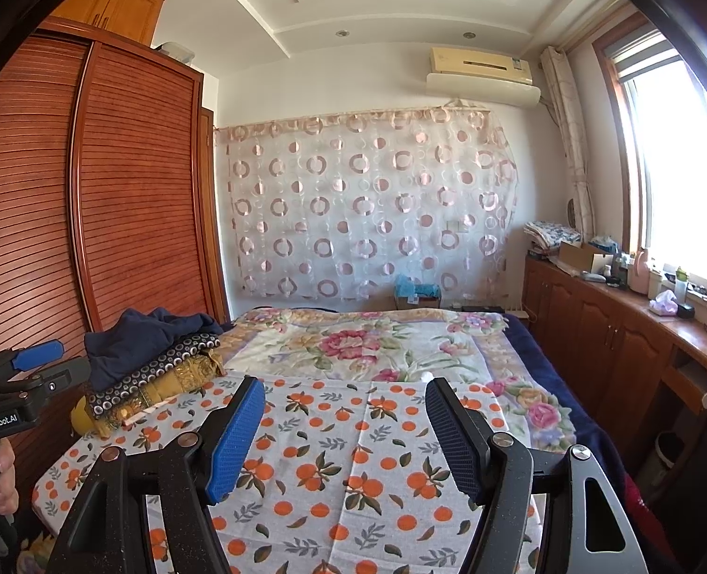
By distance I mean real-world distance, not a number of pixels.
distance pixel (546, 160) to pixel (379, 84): 136 cm
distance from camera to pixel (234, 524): 20 cm
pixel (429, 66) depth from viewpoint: 169 cm
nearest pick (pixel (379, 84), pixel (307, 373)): Pixel (307, 373)
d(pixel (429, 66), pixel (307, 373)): 222 cm
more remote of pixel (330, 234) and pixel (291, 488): Pixel (330, 234)
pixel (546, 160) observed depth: 173 cm
